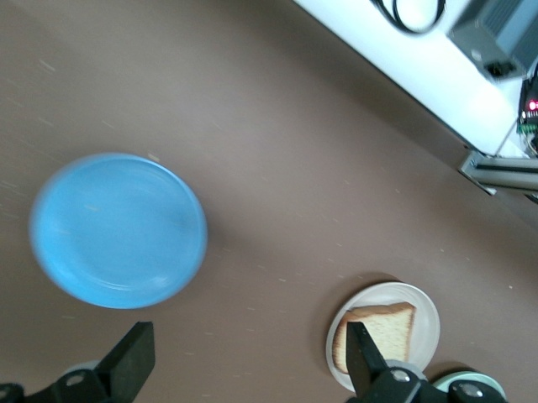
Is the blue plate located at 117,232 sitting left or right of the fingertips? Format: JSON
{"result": "left"}
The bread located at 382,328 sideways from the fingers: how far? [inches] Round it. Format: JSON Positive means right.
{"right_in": 8}
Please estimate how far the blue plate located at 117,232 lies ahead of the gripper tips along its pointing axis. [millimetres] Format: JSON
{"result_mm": 260}
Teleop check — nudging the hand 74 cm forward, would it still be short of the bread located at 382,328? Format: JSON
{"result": false}
